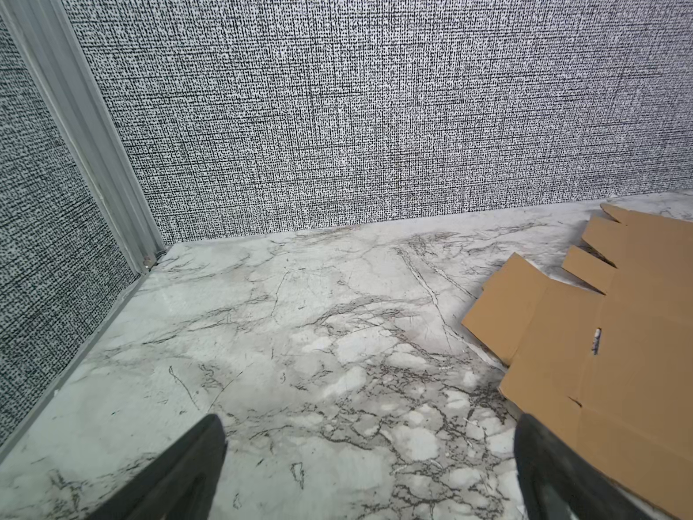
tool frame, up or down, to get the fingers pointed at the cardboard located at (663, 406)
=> down
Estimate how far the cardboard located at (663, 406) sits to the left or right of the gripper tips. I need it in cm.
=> 21.8 to the right
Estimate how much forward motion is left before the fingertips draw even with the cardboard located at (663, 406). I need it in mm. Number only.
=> 84
